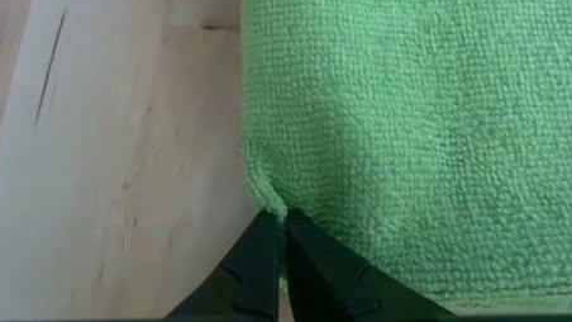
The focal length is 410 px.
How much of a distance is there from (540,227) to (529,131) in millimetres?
22

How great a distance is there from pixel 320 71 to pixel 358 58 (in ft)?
0.033

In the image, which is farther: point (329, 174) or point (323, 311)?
point (329, 174)

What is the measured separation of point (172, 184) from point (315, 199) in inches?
1.44

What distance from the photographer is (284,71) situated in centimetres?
9.8

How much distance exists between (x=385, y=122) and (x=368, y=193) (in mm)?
17

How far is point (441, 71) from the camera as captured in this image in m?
0.104

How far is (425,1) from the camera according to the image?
0.354 feet

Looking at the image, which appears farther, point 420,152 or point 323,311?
point 420,152

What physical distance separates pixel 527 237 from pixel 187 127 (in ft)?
0.275

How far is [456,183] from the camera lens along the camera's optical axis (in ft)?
0.321

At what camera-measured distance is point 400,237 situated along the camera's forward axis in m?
0.095

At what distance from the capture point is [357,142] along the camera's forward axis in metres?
0.095

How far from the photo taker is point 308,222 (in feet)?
0.322

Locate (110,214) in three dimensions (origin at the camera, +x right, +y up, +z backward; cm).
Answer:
(-4.5, -1.4, -10.2)

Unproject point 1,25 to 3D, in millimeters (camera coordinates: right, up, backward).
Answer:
(-80, 38, -108)

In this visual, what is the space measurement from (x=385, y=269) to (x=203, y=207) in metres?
0.046

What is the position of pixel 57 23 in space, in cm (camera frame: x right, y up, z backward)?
(-6.4, 3.8, -10.9)

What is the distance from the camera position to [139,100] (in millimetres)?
107

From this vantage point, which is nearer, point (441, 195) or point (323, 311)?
point (323, 311)

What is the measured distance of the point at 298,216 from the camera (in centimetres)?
10.0
